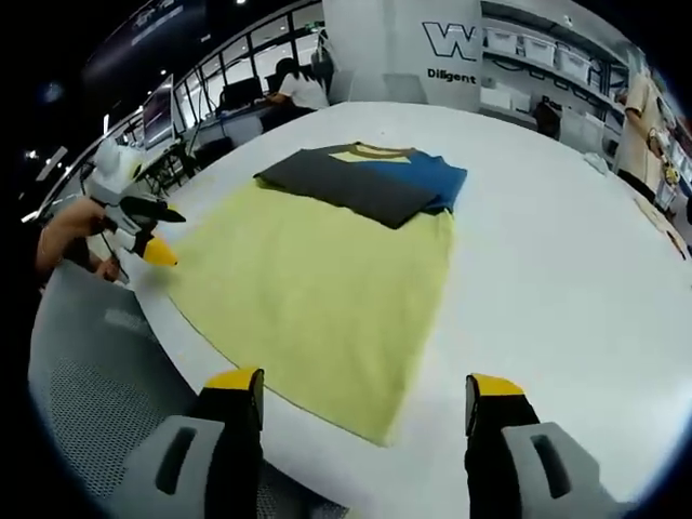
> From this vantage point, how far off is the surface at (381, 242), in m? Number only.
0.232
> I need to know: is the surface at (245, 137) nearer the camera than the surface at (546, 237) is? True or false?
False.
> What is the Euclidean distance between the surface at (381, 242) and the surface at (390, 190), in m? Number only.
0.099
> What's the camera depth reading for the surface at (450, 255), in m? Number only.
0.213
> Now determine: the surface at (301, 129) or the surface at (390, 190), which is farther from the camera?
surface at (301, 129)
> Distance, the surface at (301, 129) to the surface at (546, 237), in m? Number only.
0.719
> If I'm looking through this camera, how far away is the surface at (446, 386), in m? Number only.
0.137
